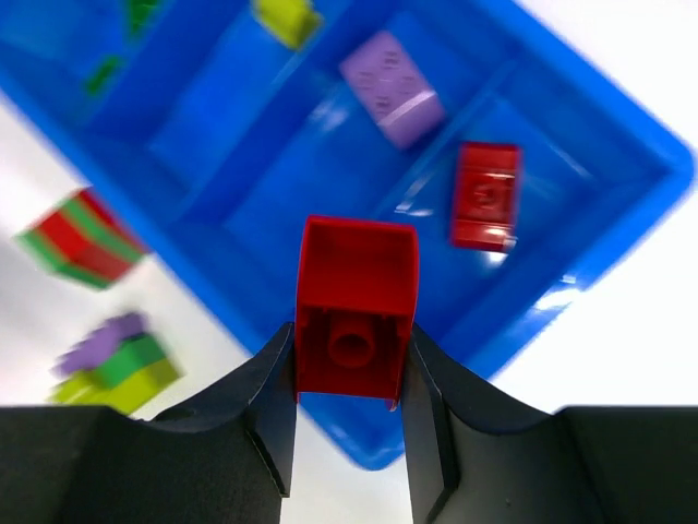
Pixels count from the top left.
[INFO] camera depth of the purple brick near x=393, y=87: 9in
[INFO] the spot at x=422, y=377 z distance from camera: 4in
[INFO] the spot at x=481, y=293 to the purple brick near x=393, y=87 straight line: 5in
